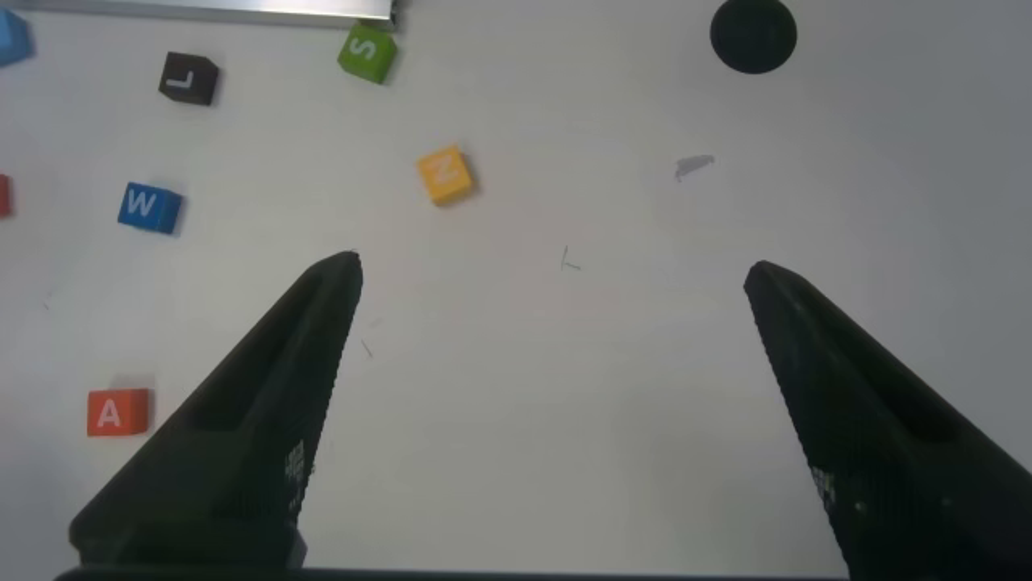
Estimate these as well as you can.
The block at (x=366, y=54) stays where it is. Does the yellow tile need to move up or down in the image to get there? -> Up.
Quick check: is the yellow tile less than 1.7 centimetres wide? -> No.
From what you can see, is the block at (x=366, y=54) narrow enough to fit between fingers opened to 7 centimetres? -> Yes.
